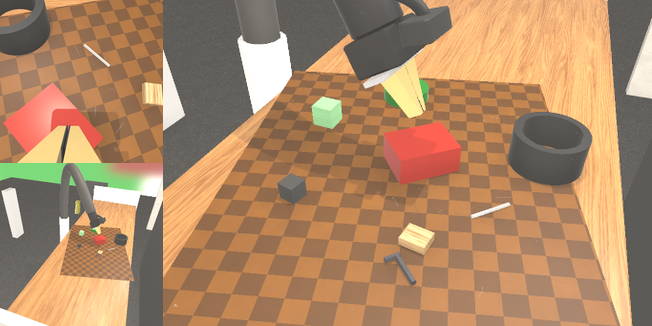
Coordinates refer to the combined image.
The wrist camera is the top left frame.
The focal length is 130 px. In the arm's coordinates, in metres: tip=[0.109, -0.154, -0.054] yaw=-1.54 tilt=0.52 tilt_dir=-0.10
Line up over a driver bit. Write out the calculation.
Driver bit: pixel (96, 55)
Going straight down, the gripper lands at: (70, 131)
Error right in the image ≈ 0.034 m
Error up in the image ≈ 0.106 m
Image right, in the arm's axes = (cos(yaw), sin(yaw)) = (cos(-1.54), sin(-1.54)) = (0.031, -1.000)
Image up, in the arm's axes = (-sin(yaw), cos(yaw)) = (1.000, 0.031)
Move = error right · image right + error up · image up = 0.034 · (0.031, -1.000) + 0.106 · (1.000, 0.031) = (0.107, -0.031) m
New position = tip + move = (0.109, -0.154) + (0.107, -0.031) = (0.216, -0.185) m
Length of the move = √(0.107² + (-0.031)²) = 0.111 m
Lined up already (within 0.02 m)? 0.111 ≥ 0.02, so no
